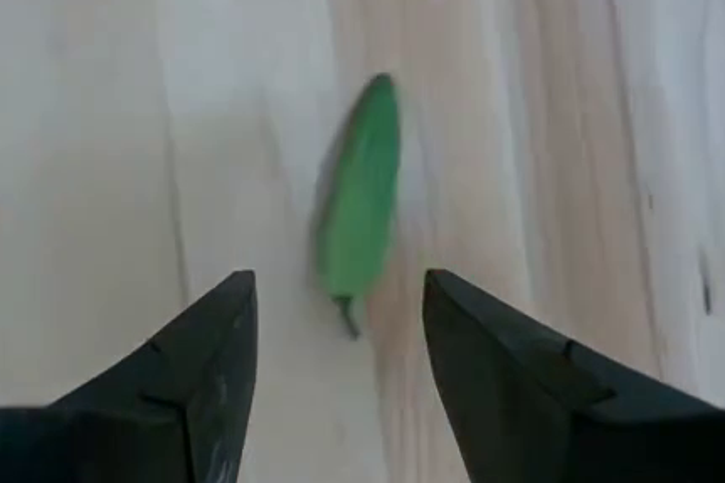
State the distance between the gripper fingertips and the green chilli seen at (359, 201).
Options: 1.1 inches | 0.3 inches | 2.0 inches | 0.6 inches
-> 1.1 inches
